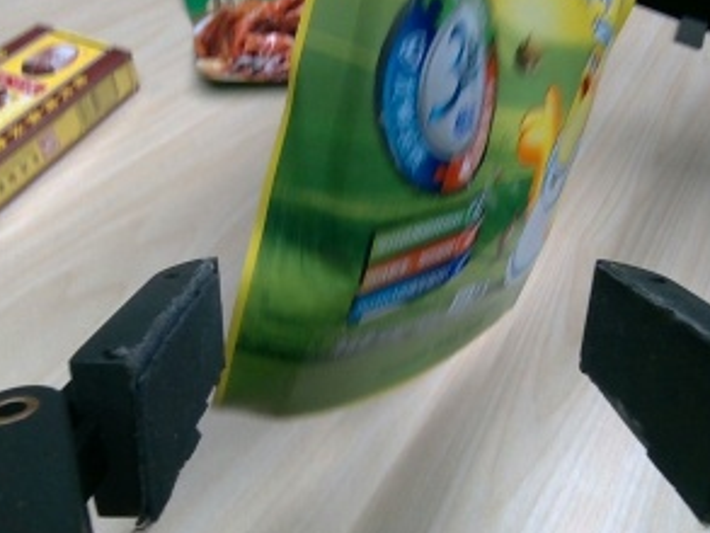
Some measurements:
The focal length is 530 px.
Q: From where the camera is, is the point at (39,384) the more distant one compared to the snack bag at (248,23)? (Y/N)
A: N
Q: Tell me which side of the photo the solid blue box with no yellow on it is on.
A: The box is yellow and brown, at the left.
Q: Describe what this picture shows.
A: A green printed pouch with a yellow edge stands out between two black gripper jaws above a light wood-grain surface, with a yellow and brown box and another food package behind it.
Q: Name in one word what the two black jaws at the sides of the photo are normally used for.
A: Gripping
